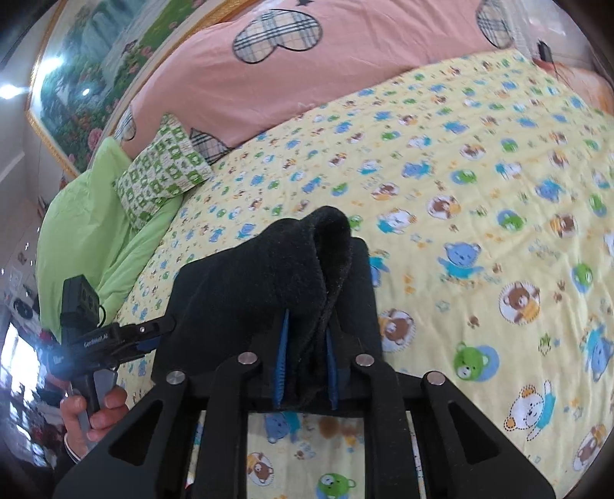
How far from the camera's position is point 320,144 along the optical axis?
0.391 metres

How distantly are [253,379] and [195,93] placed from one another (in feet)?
2.201

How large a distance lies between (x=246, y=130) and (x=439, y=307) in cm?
59.6

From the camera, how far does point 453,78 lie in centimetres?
29.9

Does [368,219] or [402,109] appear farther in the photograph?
[402,109]

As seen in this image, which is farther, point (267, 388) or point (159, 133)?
point (159, 133)

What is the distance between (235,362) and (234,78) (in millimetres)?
614

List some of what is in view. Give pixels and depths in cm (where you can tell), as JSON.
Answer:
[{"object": "green blanket", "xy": [84, 238]}, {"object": "framed painting", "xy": [88, 77]}, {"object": "green checked pillow", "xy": [161, 169], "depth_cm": 55.9}, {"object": "pants", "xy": [307, 276], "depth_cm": 11.0}]

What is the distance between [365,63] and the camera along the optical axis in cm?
39.2

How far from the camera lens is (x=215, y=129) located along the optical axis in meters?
0.553

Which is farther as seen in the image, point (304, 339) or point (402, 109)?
point (402, 109)

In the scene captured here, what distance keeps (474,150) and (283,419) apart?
1.075ft

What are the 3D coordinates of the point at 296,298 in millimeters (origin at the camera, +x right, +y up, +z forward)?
(-4, -21, 110)

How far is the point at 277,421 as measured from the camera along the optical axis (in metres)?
0.145

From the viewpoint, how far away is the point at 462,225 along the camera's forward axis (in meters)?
0.164

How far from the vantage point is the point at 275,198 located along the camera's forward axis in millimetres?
396

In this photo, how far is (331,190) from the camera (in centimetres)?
30.3

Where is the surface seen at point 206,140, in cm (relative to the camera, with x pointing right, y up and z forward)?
(-28.4, 32.8, 58.1)
